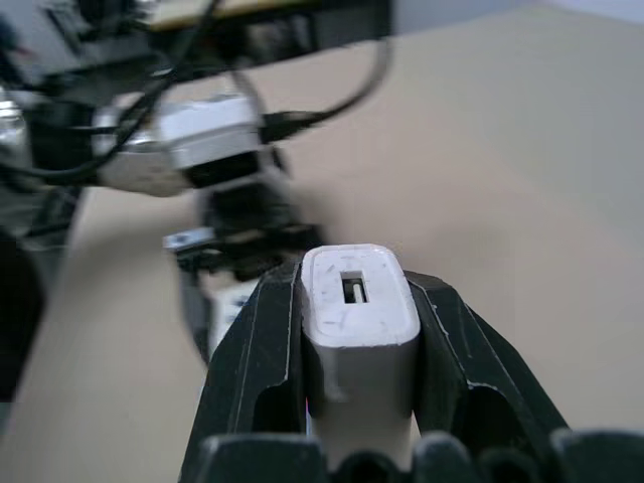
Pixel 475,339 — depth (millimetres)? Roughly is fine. Roughly 65 millimeters from the viewpoint.
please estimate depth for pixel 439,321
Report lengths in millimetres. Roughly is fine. Its depth is about 69 millimeters.
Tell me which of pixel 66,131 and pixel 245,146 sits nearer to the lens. Closer: pixel 245,146
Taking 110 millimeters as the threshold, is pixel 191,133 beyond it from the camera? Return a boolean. true
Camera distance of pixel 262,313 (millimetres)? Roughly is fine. Depth: 70 millimeters.
